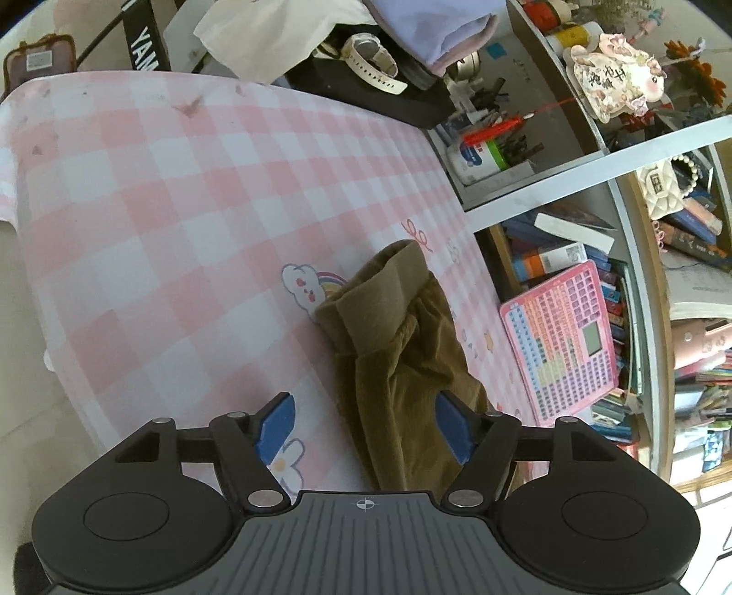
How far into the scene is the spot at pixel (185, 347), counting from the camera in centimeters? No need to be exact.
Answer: about 13 centimetres
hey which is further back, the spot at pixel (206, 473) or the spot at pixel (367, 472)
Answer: the spot at pixel (367, 472)
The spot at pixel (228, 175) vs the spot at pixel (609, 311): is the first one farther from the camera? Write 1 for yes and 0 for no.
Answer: 0
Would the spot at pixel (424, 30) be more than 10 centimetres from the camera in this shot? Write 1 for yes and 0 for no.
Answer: 1
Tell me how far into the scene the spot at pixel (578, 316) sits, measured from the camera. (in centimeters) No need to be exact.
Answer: about 55 centimetres
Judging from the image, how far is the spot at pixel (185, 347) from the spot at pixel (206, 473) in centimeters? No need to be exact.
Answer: about 6 centimetres
